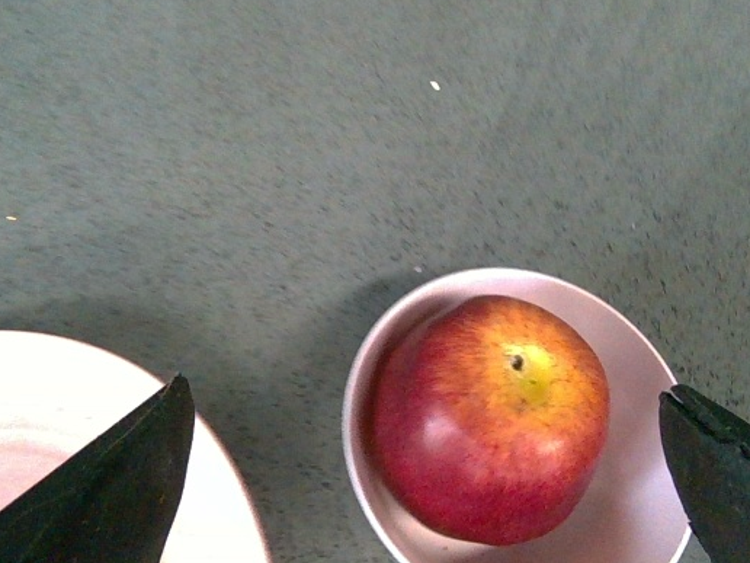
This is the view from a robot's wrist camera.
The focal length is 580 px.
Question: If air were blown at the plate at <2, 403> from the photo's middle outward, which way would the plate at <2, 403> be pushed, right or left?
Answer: left

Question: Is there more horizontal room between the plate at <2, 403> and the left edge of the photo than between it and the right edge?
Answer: no

